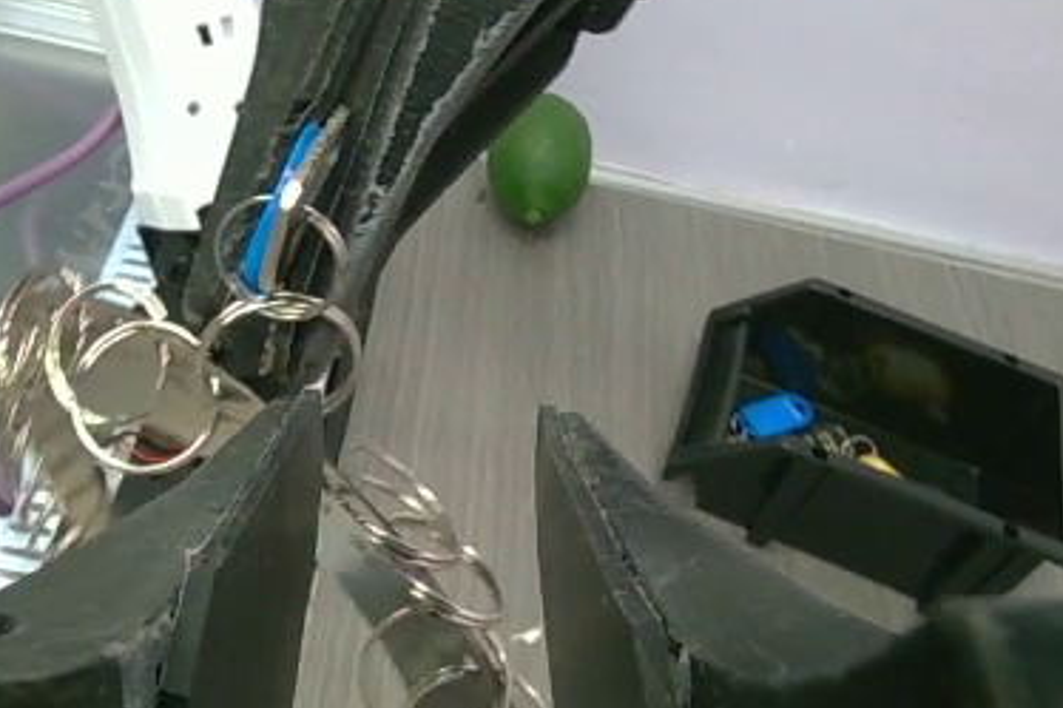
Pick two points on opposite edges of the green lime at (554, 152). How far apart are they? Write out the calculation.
Physical span ≈ 7.0 cm
Edge pixels: (500, 207), (584, 123)
Span in the image = √((584 - 500)² + (207 - 123)²) = 119 px
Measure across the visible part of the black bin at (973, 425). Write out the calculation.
Physical span ≈ 13.0 cm
Edge pixels: (849, 567), (938, 327)
Span in the image = √((938 - 849)² + (567 - 327)²) = 256 px
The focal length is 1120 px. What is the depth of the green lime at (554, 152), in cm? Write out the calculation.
Depth = focal length · physical span / span in the image = 1120 · 7.0 / 119 = 65.9 cm
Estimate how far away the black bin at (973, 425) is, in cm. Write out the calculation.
Depth = focal length · physical span / span in the image = 1120 · 13.0 / 256 = 56.9 cm
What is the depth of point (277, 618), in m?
0.12
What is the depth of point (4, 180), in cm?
61.8
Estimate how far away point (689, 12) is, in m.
0.71
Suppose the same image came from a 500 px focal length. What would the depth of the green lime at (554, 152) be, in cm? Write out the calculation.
Depth = focal length · physical span / span in the image = 500 · 7.0 / 119 = 29.4 cm
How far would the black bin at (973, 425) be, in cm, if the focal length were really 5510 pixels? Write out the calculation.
Depth = focal length · physical span / span in the image = 5510 · 13.0 / 256 = 279.8 cm
